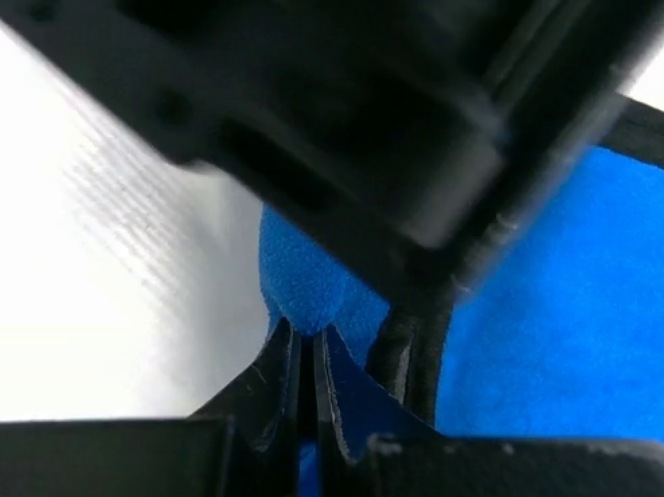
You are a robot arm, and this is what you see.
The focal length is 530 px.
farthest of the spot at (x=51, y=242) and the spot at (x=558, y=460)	the spot at (x=51, y=242)
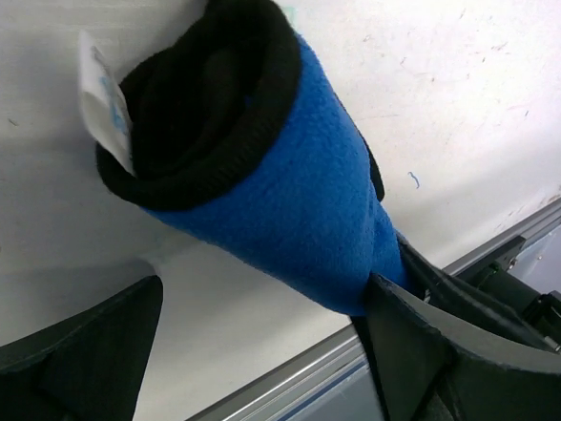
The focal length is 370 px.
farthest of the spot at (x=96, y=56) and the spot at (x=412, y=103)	the spot at (x=412, y=103)
